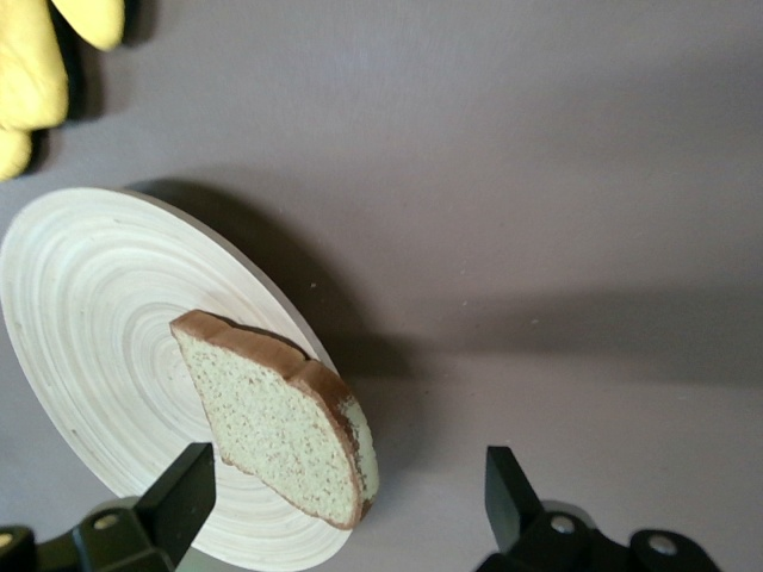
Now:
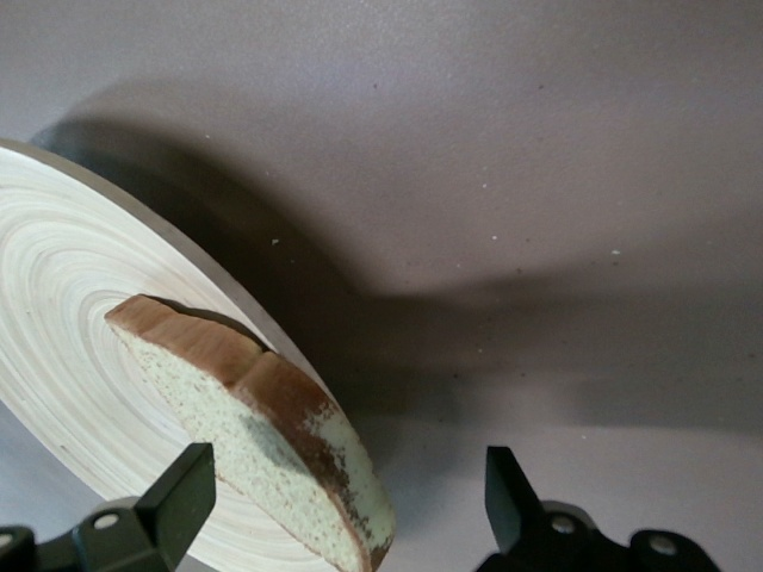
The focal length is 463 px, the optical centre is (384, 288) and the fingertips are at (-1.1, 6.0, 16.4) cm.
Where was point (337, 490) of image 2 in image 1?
[352, 452]
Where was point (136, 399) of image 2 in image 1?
[156, 394]
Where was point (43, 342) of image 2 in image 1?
[85, 338]
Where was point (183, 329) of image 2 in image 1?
[243, 339]
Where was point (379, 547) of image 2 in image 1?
[368, 500]
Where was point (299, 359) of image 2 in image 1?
[332, 367]
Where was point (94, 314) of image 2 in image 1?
[144, 319]
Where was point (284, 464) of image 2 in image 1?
[314, 435]
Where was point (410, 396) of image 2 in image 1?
[392, 405]
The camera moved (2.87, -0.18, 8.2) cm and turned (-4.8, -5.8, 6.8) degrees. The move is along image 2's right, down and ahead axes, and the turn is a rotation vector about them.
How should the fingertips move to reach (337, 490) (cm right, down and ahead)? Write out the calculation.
In image 1: (352, 452)
Lens distortion: small
Without the rotation = (352, 452) rotated by (4.8, 5.8, -6.8) degrees = (416, 409)
Disparity in y = 409 - 490 = -81 px
Pixels from centre = 409 - 288 = 121 px
Depth = (focal length * move down - pixels from centre * move ahead) / disparity = (463 * (-0.18) - 121 * 8.2) / (-81) = (-83.34 - 992.2) / (-81) = -1075.54 / (-81) = 13.3 cm
Right of the camera = (x - centre x) * depth / focal length = (337 - 384) * 13.3 / 463 = -1.4 cm
Down from the camera = (y - centre y) * depth / focal length = (490 - 288) * 13.3 / 463 = 5.8 cm
Offset = (right, down, depth) - fingertips = (-1.4, 5.8, 13.3) - (-1.1, 6.0, 16.4) = (-0.3, -0.2, -3.1) cm
Between the fingers? maybe
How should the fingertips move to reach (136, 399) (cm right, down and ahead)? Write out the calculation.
In image 1: (156, 394)
Lens distortion: small
Without the rotation = (156, 394) rotated by (4.8, 5.8, -6.8) degrees = (226, 372)
Disparity in x = 226 - 136 = 90 px
Pixels from centre = 226 - 384 = -158 px
Depth = (focal length * move right - pixels from centre * move ahead) / disparity = (463 * 2.87 - (-158) * 8.2) / 90 = (1328.81 - (-1295.6)) / 90 = 2624.41 / 90 = 29.2 cm
Right of the camera ≈ -15.8 cm
Down from the camera ≈ 7.1 cm
Offset = (right, down, depth) - fingertips = (-15.8, 7.1, 29.2) - (-1.1, 6.0, 16.4) = (-14.7, 1.1, 12.8) cm
Between the fingers? no
